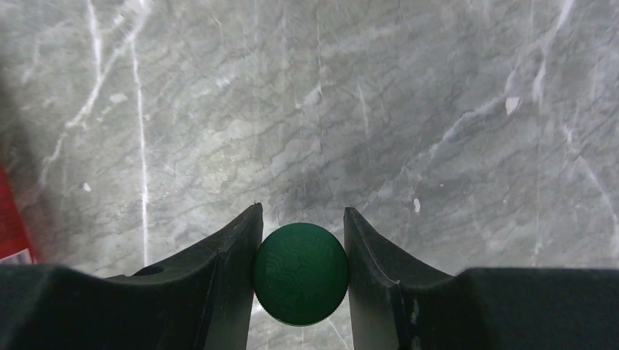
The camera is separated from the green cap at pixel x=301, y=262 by 0.116m.
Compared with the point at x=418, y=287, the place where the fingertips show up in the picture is higher.
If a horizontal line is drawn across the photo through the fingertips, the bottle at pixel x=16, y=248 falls below it.
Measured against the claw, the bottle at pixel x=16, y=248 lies left.
